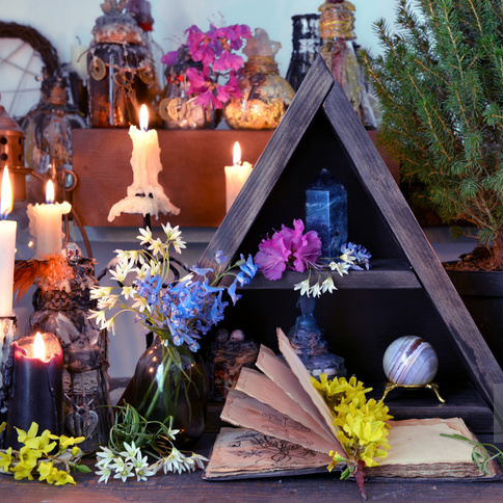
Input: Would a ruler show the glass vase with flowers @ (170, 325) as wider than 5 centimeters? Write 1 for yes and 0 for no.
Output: 1
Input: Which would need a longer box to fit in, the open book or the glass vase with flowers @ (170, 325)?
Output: open book
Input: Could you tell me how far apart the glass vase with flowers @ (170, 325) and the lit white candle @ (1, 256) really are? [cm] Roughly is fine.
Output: 19
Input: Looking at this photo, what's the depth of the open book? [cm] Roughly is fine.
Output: 89
